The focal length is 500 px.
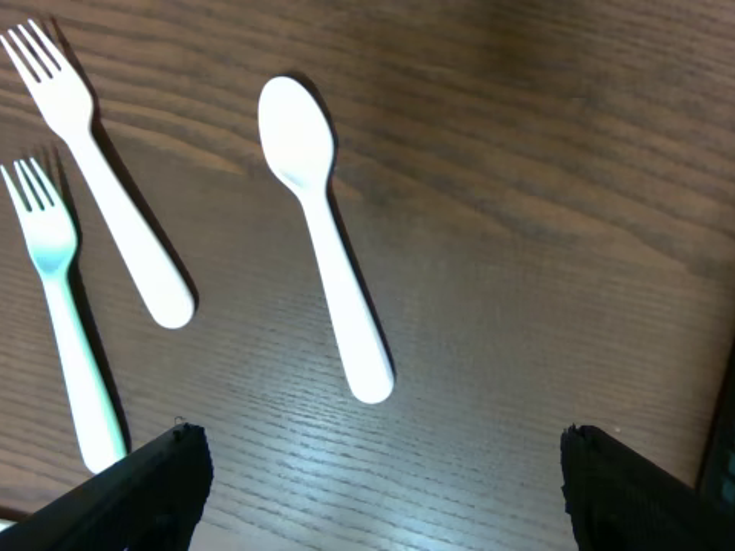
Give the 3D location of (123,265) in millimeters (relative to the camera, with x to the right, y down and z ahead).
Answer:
(-123, -5, 253)

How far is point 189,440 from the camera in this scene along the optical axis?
9.4cm

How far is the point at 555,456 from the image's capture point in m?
0.246

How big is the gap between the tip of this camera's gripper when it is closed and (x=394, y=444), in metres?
0.164

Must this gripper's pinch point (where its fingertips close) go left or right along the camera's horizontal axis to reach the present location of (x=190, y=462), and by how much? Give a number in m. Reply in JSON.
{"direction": "left", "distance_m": 0.035}

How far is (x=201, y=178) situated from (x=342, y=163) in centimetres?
7.1

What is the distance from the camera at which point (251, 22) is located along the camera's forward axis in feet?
0.796

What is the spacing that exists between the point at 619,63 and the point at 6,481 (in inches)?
14.81

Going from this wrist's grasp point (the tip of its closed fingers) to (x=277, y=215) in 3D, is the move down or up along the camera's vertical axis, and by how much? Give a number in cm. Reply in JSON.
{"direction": "up", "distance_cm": 6.4}

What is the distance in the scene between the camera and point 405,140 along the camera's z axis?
24.1 centimetres

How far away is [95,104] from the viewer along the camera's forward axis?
0.249 meters

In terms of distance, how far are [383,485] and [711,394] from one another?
6.69 inches

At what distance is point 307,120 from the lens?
235 mm

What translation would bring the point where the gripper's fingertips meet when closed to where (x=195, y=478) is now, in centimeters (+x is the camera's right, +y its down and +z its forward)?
(-3.5, 0.6, 0.2)

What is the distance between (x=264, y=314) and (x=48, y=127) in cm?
14.3

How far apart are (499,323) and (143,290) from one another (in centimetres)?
17.7

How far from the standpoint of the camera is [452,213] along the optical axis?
9.53 inches

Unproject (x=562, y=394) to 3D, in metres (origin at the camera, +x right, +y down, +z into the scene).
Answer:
(0.097, 0.059, 0.244)

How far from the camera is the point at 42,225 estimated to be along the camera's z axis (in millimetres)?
249

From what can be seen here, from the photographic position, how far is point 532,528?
24.9 centimetres

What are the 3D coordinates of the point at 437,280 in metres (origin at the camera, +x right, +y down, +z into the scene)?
(0.034, 0.003, 0.244)

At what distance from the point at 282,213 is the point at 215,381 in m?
0.092
